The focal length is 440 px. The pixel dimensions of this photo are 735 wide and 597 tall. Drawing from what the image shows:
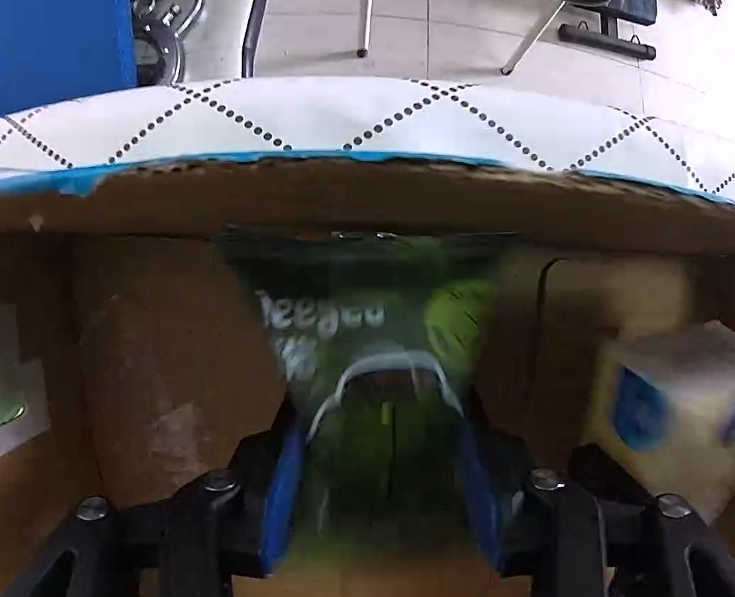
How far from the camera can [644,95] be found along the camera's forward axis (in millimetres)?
885

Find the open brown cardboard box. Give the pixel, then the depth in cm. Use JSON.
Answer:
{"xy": [162, 368], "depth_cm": 16.6}

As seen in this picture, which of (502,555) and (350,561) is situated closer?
(502,555)

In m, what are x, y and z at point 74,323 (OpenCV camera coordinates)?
(-0.127, 0.012, 0.157)

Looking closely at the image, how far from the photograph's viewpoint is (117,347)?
164 mm

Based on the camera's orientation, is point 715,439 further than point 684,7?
No

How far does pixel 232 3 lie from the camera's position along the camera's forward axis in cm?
42.6

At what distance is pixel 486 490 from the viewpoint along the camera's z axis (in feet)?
0.271

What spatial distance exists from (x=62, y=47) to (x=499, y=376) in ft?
1.790

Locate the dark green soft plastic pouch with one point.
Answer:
(375, 368)

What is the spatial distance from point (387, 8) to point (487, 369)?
0.950m

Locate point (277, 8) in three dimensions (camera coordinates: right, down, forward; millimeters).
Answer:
(-211, -657, 816)

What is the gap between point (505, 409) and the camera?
0.581ft

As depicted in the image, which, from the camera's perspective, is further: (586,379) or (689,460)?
(586,379)

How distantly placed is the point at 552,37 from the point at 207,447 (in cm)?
111.0

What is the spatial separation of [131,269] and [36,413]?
72 mm

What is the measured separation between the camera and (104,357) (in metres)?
0.164

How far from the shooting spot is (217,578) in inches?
2.25

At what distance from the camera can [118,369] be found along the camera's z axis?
0.542 ft
